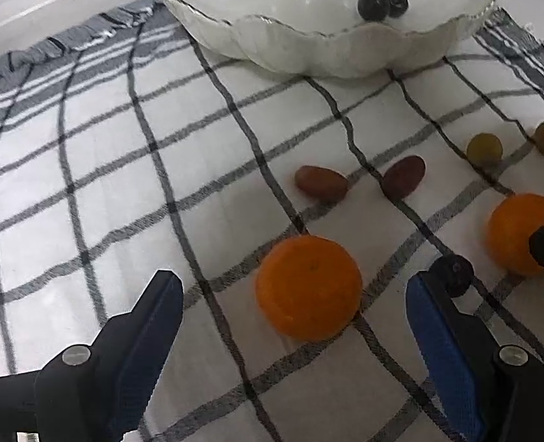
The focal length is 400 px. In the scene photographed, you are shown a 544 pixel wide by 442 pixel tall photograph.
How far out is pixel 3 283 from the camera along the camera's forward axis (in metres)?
0.194

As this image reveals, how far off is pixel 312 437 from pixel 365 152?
163 millimetres

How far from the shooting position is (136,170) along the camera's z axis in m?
0.237

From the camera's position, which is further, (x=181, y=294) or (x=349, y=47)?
(x=349, y=47)

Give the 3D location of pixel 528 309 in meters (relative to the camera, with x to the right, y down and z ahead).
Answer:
(0.127, 0.048, 0.168)

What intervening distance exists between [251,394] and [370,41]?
0.190m

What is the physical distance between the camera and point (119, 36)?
33.7 cm

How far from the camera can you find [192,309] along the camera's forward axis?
18.4 centimetres

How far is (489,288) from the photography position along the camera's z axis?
0.178 metres

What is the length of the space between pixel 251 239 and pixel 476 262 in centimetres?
11.7

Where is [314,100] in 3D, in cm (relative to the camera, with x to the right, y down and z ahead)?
(2.9, -8.3, 26.5)

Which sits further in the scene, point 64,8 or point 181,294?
point 64,8

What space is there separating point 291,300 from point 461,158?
0.149 metres

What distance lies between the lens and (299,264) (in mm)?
159

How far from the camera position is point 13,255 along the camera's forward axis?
20.5cm

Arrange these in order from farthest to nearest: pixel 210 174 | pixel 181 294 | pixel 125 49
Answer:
pixel 125 49, pixel 210 174, pixel 181 294

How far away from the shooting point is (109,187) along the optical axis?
23.0 centimetres

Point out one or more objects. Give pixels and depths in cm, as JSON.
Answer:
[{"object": "white bowl", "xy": [299, 44], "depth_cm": 21.3}, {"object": "checked cloth", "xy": [39, 200], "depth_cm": 22.8}, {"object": "orange", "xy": [308, 288], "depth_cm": 15.5}]
